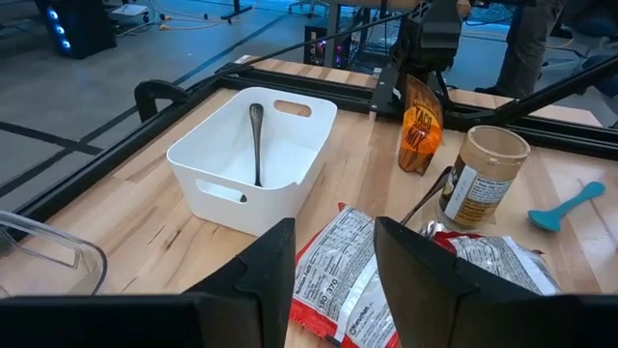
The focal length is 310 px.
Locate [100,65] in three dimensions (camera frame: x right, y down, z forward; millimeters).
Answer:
(-1921, -1020, 2831)

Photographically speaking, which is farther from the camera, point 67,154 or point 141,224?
point 67,154

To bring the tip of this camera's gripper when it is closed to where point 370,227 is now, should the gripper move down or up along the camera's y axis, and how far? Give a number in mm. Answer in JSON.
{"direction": "down", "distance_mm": 29}

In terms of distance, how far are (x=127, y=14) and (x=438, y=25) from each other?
13.712 ft

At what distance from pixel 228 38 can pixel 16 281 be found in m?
3.711

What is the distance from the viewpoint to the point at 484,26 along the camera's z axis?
4129mm

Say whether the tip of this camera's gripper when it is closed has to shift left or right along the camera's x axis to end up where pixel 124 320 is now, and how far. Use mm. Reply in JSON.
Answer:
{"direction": "left", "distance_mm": 31}

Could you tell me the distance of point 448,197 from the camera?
350mm

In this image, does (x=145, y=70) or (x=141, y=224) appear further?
(x=145, y=70)

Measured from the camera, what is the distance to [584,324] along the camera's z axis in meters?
0.036

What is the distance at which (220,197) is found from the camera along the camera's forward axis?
1.037 feet

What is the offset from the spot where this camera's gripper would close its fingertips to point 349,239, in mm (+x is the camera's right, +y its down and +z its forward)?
(24, 37, 174)

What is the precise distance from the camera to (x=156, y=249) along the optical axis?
32.4cm

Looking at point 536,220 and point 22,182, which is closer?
point 536,220

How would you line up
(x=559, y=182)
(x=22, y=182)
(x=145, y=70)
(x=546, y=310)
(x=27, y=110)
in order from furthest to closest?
(x=145, y=70) > (x=27, y=110) > (x=22, y=182) > (x=559, y=182) > (x=546, y=310)

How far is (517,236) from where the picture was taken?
1.180ft

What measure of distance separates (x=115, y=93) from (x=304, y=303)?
2.758 meters

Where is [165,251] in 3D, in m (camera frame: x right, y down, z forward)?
(-0.150, 0.077, 0.322)

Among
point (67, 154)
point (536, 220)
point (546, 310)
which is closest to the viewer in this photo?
point (546, 310)

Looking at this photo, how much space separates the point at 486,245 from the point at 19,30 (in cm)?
421.3

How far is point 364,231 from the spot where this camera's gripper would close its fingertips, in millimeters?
190

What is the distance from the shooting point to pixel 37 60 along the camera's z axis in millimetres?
2827

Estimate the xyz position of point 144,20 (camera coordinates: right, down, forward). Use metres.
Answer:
(-1.977, -1.851, 3.675)

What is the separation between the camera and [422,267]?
0.072m

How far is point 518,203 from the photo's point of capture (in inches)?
15.91

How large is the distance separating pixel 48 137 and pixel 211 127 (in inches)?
86.00

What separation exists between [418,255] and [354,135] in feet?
1.474
